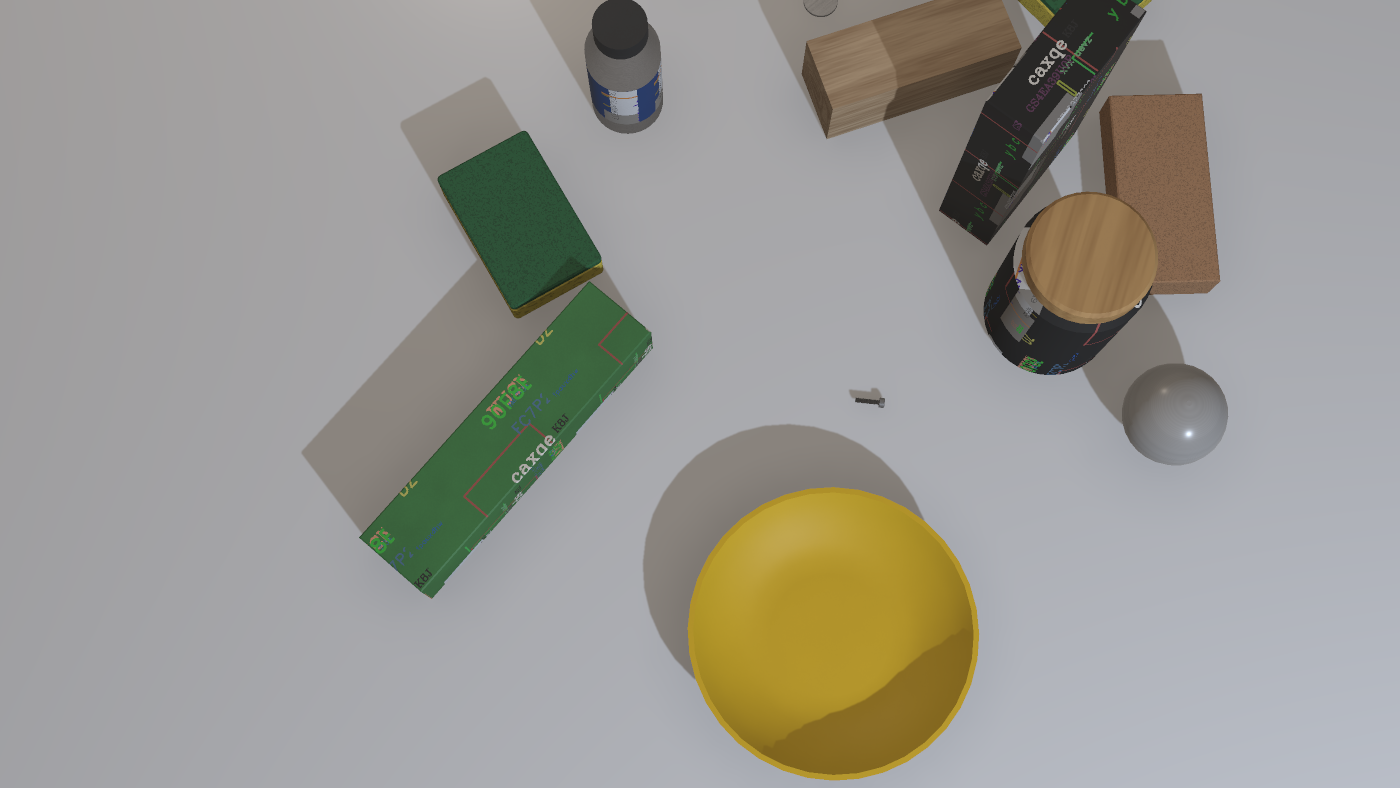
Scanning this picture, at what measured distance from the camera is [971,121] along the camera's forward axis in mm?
1001

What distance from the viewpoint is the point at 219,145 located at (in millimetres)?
997

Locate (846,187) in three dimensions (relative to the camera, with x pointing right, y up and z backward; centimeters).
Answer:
(8.6, 12.2, -99.2)

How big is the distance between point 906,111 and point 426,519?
0.37m

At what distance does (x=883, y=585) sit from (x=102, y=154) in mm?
521

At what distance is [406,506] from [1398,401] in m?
0.56

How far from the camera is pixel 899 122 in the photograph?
1001 millimetres

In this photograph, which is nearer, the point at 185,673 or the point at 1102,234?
the point at 1102,234

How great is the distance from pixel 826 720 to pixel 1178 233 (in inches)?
13.37

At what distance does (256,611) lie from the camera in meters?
0.94

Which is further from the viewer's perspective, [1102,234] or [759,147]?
[759,147]

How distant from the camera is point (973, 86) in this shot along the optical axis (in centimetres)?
99.7

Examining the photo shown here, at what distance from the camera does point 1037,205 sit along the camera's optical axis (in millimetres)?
990

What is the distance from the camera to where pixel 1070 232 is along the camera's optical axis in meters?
0.86

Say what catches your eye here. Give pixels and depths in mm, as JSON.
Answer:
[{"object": "block", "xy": [907, 61], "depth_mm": 959}, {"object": "bottle", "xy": [624, 67], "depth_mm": 917}]

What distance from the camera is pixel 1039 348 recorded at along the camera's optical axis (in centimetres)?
91.5

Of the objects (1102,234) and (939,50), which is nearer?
(1102,234)

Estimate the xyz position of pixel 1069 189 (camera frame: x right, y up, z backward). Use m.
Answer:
(0.217, 0.120, -0.992)
